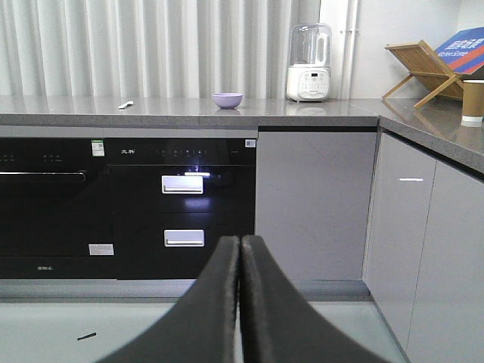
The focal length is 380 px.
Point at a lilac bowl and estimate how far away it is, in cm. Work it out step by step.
Position in the image: (229, 101)
Endpoints: (214, 100), (240, 100)
Size in the image = 240 - 214 = 26 px
True size ≈ 10.9 cm
Distance = focal length × true size / size in the image = 380 × 10.9 / 26 = 159.3 cm
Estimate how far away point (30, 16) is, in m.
1.950
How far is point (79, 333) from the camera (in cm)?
146.6
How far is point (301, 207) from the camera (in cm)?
152.3
